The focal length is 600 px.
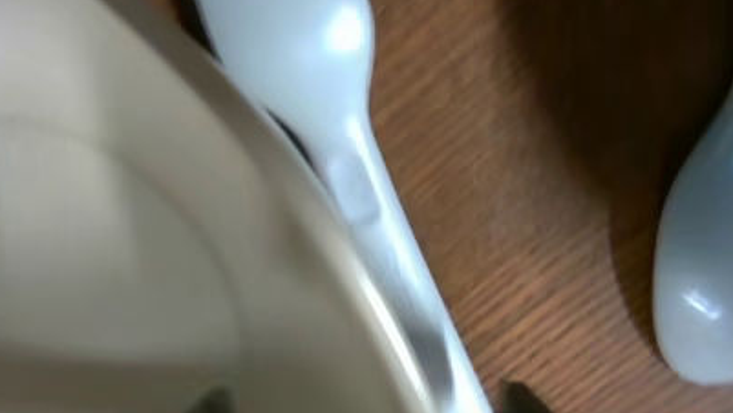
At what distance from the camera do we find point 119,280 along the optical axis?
0.11 m

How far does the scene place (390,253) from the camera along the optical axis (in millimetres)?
108

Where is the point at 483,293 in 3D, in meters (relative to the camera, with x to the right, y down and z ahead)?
(0.022, 0.017, 0.114)

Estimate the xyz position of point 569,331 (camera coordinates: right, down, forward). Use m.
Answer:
(0.039, 0.024, 0.115)

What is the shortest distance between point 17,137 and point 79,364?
0.148ft

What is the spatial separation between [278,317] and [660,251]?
2.71 inches

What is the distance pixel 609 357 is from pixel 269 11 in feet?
0.29

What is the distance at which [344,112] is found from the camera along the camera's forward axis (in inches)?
3.93

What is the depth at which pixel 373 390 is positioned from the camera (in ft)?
0.35

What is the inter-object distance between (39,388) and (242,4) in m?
0.09

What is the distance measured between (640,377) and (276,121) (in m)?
0.09

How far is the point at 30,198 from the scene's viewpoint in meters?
0.11

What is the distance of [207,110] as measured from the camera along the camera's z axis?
0.10 meters

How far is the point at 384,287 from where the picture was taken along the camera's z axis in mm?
107

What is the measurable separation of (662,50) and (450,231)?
0.05 metres

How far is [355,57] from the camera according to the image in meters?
0.10

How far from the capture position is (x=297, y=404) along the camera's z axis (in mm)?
113

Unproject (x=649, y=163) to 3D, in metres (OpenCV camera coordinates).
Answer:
(0.051, -0.008, 0.107)
